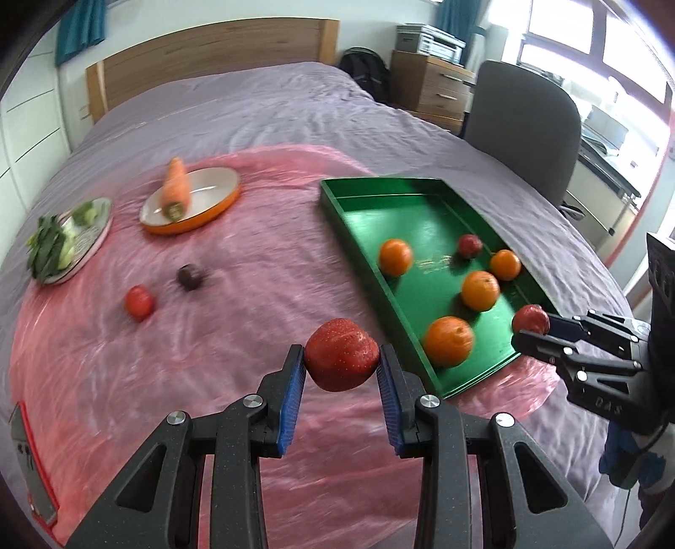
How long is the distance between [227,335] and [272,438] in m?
0.16

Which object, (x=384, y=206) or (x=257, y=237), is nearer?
(x=257, y=237)

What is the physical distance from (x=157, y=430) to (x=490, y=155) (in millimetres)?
881

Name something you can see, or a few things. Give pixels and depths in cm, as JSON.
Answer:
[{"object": "red apple", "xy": [341, 354], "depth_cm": 10.2}, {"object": "green tray", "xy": [363, 211], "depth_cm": 34.2}, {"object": "red tomato", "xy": [139, 302], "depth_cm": 20.2}, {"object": "dark plum", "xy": [189, 277], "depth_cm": 22.8}, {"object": "orange plate", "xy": [220, 199], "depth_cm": 32.6}, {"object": "grey chair", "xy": [523, 123], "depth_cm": 47.8}]

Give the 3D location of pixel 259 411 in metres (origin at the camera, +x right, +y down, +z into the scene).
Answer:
(-0.024, 0.039, 0.070)

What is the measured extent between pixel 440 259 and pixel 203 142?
1.842 ft

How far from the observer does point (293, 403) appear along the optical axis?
3.31 inches

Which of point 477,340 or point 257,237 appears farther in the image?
point 257,237

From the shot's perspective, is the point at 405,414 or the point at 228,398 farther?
the point at 228,398

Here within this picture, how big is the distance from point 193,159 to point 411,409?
0.55 metres

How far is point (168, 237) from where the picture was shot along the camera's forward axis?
0.29 meters

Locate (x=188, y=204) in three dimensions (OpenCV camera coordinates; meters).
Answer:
(-0.208, -0.112, 0.305)

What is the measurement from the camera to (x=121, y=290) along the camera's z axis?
0.731 feet

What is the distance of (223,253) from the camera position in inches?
10.29

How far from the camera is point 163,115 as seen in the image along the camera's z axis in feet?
2.24

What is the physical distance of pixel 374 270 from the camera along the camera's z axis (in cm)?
23.2

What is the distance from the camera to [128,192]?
1.081 ft

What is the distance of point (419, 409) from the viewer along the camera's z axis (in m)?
0.07
